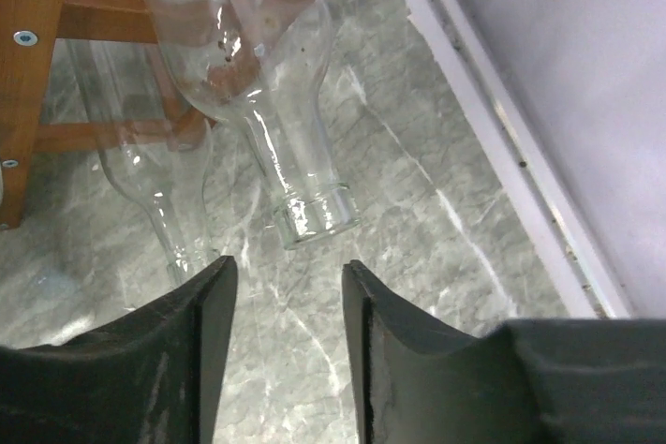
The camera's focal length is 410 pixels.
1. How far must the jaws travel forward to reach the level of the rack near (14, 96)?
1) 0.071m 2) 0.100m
1)
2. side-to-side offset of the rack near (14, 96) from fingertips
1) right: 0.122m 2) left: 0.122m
2)
